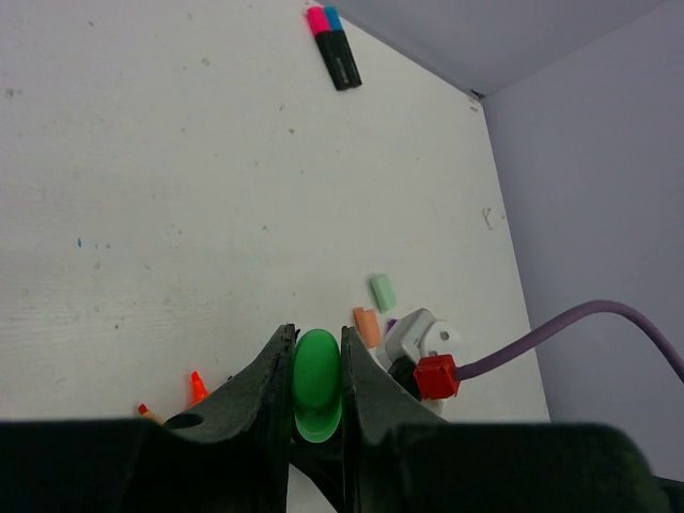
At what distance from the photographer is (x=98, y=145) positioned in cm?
31.0

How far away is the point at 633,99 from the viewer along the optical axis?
729 mm

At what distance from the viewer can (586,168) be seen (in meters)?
0.777

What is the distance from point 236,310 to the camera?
1.185 ft

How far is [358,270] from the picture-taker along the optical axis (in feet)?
1.585

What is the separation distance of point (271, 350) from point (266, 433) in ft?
0.166

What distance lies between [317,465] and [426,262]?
338 millimetres

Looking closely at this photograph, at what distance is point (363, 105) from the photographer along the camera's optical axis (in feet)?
1.861

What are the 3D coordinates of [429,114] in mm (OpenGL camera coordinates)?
(135, 243, -697)

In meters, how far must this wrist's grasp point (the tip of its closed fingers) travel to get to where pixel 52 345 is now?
0.216

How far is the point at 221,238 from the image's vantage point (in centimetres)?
36.7

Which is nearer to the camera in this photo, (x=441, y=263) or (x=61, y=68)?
(x=61, y=68)

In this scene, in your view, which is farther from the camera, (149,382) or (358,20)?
(358,20)

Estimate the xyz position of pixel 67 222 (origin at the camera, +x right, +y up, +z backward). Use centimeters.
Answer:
(-19.4, 2.5, -28.4)

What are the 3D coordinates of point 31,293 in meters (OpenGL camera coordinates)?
(-0.201, -0.021, -0.261)

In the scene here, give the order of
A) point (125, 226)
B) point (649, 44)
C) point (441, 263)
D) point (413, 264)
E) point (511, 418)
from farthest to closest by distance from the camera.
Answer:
point (649, 44) > point (511, 418) > point (441, 263) > point (413, 264) > point (125, 226)

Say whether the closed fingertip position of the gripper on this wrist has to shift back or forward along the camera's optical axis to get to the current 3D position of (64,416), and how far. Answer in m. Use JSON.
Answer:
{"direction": "forward", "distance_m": 0.110}

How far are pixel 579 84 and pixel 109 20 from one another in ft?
2.607

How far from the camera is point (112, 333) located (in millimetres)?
289

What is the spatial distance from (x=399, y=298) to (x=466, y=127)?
0.433 metres

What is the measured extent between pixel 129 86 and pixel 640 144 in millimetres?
790

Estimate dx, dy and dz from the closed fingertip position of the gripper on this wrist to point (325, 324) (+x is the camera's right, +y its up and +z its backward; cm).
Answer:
(-1.6, -4.2, -28.1)

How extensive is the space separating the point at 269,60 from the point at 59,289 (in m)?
0.322

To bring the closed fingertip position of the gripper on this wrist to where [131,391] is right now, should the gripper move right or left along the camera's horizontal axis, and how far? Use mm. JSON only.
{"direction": "left", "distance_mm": 143}

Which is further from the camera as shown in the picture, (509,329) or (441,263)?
(509,329)

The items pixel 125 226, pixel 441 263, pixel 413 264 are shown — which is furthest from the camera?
pixel 441 263

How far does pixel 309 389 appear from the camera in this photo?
0.121 m
